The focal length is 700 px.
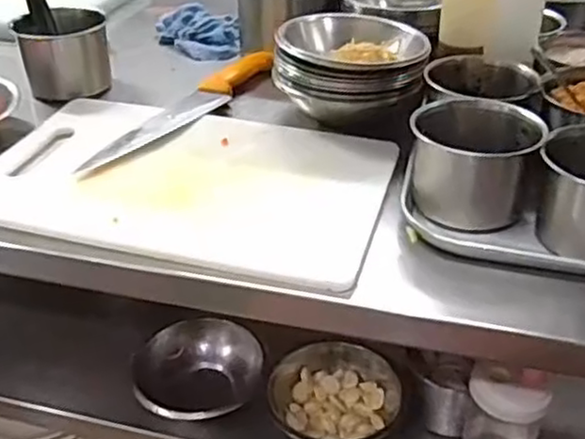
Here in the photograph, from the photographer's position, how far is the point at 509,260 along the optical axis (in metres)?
0.595

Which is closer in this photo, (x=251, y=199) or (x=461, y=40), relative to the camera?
(x=251, y=199)

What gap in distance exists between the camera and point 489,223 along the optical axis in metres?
0.638

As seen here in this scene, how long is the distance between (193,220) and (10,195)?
7.46 inches

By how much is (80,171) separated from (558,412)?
26.71 inches

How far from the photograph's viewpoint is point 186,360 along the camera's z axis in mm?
929

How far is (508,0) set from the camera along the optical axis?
30.06 inches

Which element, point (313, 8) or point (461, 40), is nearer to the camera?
point (461, 40)

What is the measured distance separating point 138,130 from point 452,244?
1.210 feet

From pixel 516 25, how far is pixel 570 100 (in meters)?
0.136

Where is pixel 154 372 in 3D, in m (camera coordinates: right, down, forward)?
(-0.174, 0.193, 0.877)

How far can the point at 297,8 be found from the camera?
3.110 ft

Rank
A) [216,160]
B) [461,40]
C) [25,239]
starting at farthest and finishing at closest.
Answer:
[461,40], [216,160], [25,239]

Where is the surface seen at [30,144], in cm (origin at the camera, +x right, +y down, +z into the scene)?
(-29.2, -8.4, 77.6)

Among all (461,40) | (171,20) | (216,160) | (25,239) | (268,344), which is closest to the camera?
(25,239)

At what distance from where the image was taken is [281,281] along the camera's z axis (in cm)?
58.2

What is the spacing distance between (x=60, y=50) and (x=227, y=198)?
0.338 meters

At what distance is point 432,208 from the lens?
645mm

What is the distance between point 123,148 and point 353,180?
246mm

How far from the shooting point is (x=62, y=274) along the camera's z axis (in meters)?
0.632

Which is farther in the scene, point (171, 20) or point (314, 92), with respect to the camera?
point (171, 20)

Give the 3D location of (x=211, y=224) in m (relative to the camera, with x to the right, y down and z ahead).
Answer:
(-0.075, 0.005, 0.641)

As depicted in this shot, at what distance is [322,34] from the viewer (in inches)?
32.29
